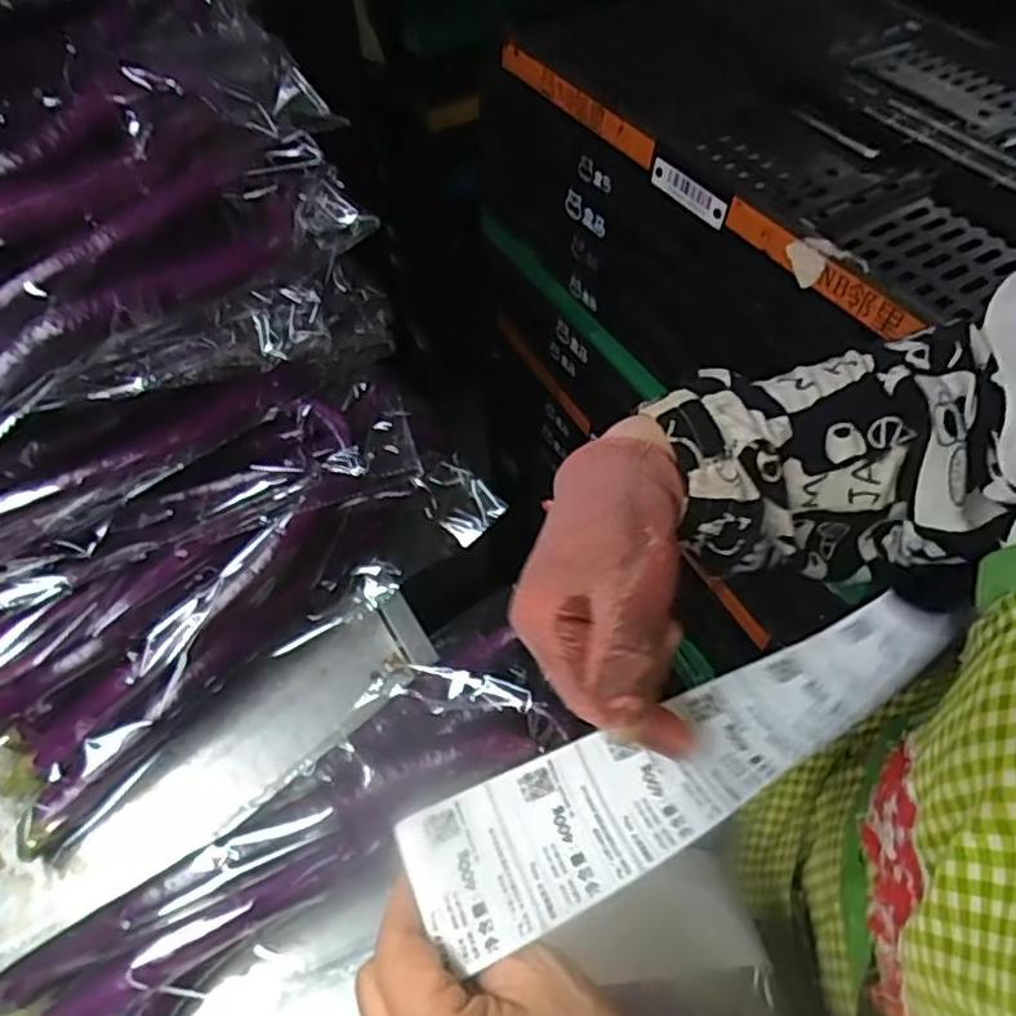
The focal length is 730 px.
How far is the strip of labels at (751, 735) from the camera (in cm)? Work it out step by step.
Endpoints: (418, 909), (954, 637)
Actual span ~ 25.4 cm
Span in the image = sqrt((954 - 418)**2 + (909 - 637)**2) = 601 px
Depth = focal length * actual span / span in the image = 730 * 25.4 / 601 = 30.9 cm
